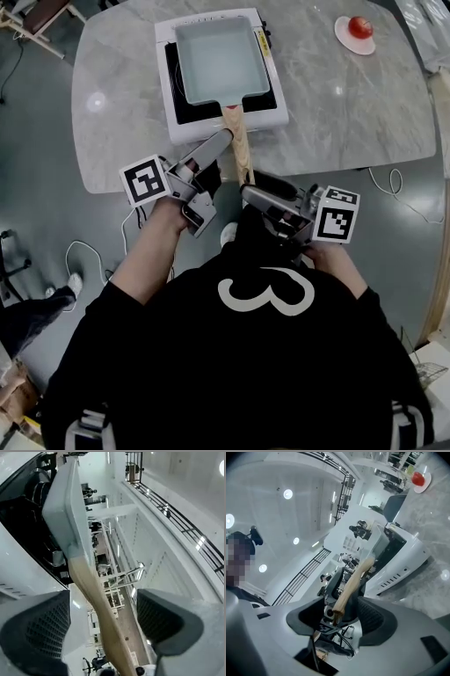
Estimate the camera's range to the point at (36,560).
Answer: 132mm
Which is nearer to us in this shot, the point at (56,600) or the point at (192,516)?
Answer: the point at (56,600)
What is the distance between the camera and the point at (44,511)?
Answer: 93mm
